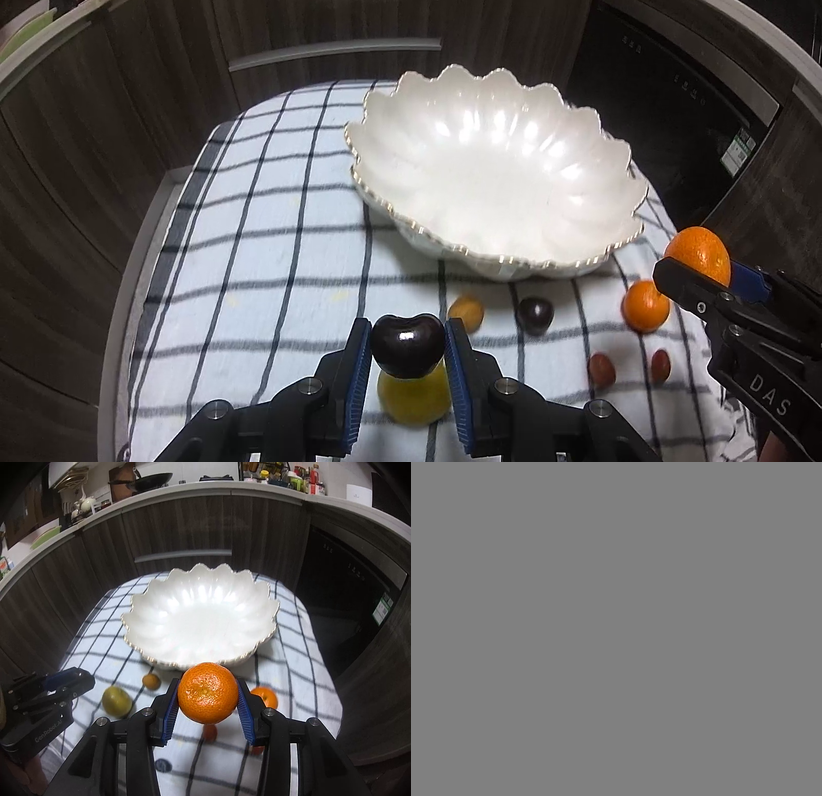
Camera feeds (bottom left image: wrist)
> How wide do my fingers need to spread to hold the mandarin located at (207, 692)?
The mandarin located at (207, 692): about 3.9 cm.
